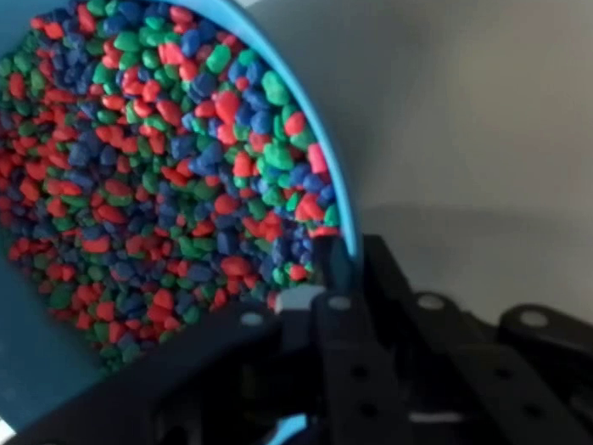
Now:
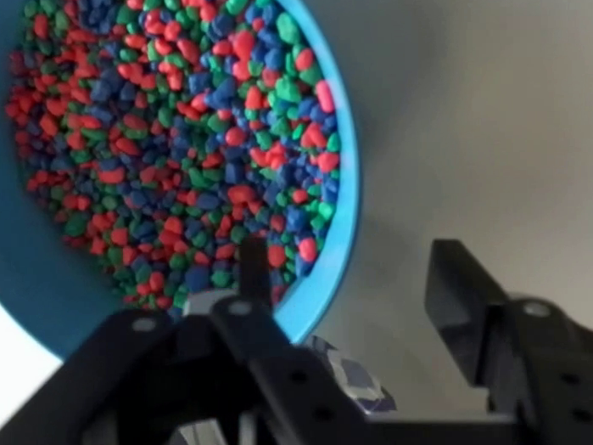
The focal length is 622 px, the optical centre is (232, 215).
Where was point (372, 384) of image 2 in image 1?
out of view
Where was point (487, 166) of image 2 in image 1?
out of view
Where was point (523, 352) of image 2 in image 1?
on the gripper
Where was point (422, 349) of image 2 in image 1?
out of view
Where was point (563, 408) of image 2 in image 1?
on the gripper
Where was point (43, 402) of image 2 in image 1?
on the gripper
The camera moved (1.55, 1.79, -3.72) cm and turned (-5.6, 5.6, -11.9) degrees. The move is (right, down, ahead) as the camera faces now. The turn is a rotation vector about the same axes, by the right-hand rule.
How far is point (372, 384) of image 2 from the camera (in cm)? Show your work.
Match in image 1: out of view, so can't triangulate
Depth ≈ 23.3 cm
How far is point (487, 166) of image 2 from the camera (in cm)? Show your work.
Match in image 1: out of view, so can't triangulate
Depth ≈ 22.8 cm
